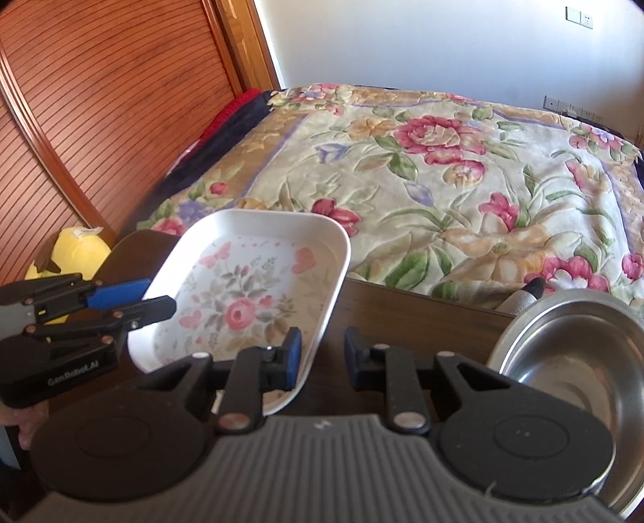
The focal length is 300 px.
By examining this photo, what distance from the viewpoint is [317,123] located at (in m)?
0.860

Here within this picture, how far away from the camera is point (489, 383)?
0.069m

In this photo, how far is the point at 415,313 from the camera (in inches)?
6.75

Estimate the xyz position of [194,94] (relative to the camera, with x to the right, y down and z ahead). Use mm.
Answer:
(-414, -541, 776)

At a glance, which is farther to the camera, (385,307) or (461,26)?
(461,26)

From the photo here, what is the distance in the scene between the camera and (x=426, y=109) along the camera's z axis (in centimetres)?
84.3

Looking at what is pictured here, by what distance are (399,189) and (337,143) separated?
259 millimetres

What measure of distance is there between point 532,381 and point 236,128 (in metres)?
0.979

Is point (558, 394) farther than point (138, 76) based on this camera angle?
No

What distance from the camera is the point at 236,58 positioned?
2.769ft

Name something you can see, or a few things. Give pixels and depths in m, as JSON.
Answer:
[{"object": "steel bowl", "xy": [564, 362], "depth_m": 0.124}, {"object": "yellow plush toy", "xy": [76, 250], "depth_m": 0.445}, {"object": "white rectangular plate", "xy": [241, 290], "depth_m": 0.188}]

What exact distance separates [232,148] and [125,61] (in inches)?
17.19

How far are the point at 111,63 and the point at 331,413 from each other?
87.9 centimetres

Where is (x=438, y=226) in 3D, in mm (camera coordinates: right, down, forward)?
(225, -73, 553)

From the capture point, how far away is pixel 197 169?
75.3 cm

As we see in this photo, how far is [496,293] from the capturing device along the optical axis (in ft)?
1.446

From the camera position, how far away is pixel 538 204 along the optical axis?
0.537 m

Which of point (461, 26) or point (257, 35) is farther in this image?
point (257, 35)
